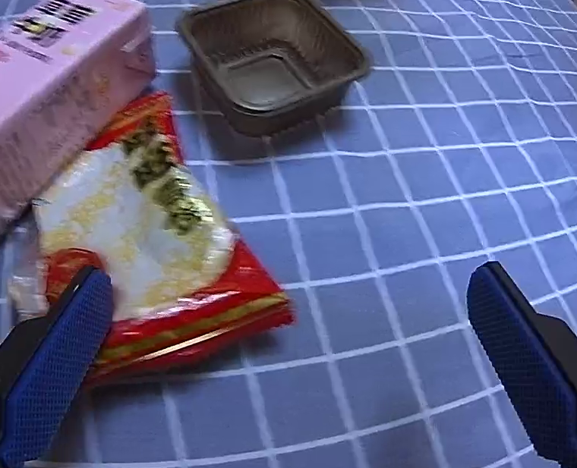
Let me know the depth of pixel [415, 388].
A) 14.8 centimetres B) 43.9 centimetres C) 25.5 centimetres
A)
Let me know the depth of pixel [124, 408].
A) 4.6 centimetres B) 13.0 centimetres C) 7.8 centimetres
B)
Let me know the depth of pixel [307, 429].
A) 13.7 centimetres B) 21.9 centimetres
A)
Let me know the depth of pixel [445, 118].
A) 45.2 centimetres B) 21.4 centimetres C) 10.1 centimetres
B)
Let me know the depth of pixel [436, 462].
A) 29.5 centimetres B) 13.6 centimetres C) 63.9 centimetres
B)
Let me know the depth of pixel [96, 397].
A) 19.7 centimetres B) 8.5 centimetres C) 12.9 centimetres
C)
